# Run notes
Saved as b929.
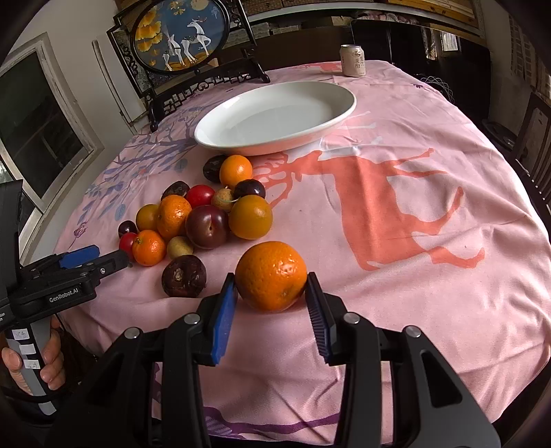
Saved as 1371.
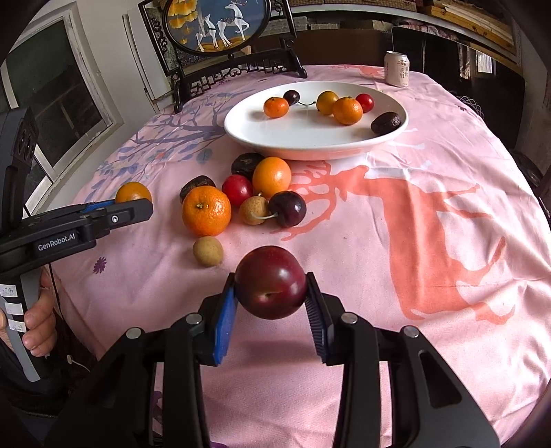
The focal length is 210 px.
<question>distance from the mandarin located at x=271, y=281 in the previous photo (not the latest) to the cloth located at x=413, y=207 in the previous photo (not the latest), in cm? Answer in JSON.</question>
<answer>{"value_cm": 14.2}</answer>
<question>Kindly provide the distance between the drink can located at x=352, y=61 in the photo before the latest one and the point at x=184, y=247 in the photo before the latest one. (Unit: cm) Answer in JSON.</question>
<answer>{"value_cm": 55.2}</answer>
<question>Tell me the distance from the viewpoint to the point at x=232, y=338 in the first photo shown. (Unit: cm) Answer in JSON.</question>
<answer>{"value_cm": 12.4}</answer>
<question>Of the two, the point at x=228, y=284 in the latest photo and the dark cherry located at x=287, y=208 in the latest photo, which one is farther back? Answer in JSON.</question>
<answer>{"value": "dark cherry located at x=287, y=208 in the latest photo"}</answer>
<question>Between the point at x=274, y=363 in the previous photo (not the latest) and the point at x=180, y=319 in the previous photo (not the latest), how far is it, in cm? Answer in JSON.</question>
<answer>{"value_cm": 6.7}</answer>
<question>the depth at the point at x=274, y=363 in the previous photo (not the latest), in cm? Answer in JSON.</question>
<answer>{"value_cm": 10.7}</answer>
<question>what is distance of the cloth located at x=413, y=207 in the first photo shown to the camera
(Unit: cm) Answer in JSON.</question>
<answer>{"value_cm": 15.6}</answer>
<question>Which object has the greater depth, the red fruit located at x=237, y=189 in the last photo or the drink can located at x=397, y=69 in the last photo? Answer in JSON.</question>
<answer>{"value": "drink can"}</answer>
